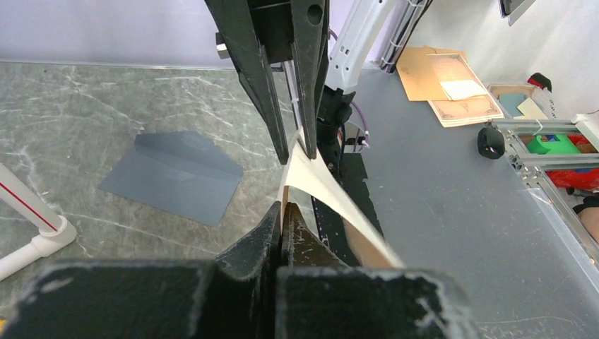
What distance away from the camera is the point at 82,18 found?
26.10 inches

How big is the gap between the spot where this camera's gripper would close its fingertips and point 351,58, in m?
0.417

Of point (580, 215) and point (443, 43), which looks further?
point (443, 43)

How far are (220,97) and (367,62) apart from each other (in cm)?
44.1

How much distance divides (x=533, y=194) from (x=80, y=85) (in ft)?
3.376

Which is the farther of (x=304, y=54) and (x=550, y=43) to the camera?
(x=550, y=43)

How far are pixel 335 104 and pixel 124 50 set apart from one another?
1.820 ft

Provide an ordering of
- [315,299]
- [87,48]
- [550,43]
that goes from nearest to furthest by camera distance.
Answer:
[315,299], [87,48], [550,43]

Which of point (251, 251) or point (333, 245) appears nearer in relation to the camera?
point (251, 251)

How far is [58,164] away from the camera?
0.536m

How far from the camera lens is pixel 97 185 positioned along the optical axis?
52.5cm

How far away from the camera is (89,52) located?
2.385 feet

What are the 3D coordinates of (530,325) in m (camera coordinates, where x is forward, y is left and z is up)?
(0.501, -0.384, -0.255)

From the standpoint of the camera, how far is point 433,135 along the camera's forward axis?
0.735 m

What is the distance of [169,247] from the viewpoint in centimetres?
48.2

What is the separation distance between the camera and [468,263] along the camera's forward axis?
0.549 metres

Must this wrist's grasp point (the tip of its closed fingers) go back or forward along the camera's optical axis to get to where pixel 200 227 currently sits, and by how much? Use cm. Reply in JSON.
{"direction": "forward", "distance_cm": 36.0}

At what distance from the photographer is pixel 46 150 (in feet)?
1.797

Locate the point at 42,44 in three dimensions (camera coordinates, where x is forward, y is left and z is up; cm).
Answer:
(69.4, 58.9, 29.3)

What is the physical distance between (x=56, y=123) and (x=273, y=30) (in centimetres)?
61.9

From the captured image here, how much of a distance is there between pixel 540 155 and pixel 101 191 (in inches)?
37.74

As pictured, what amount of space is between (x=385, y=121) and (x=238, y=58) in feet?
2.049

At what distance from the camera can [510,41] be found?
1144mm

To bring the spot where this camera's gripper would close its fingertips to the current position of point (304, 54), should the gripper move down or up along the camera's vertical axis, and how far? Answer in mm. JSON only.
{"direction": "up", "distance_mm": 80}

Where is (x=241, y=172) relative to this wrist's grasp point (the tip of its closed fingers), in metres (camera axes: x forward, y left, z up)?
(0.438, 0.104, 0.015)

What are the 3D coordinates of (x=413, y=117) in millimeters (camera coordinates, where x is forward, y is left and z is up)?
(763, -288, 135)

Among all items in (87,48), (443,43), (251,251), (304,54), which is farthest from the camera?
(443,43)
